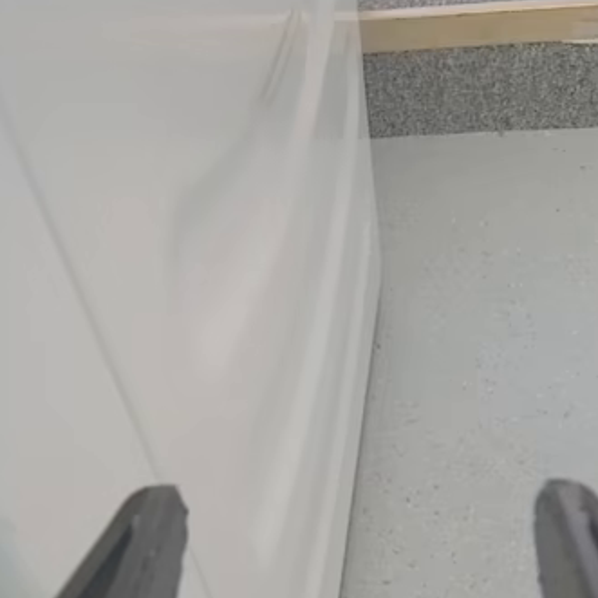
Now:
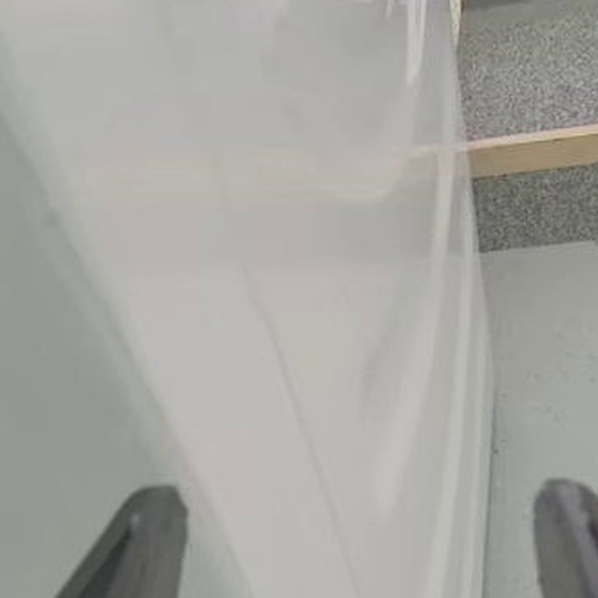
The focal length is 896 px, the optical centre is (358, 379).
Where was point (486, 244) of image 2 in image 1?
[383, 129]
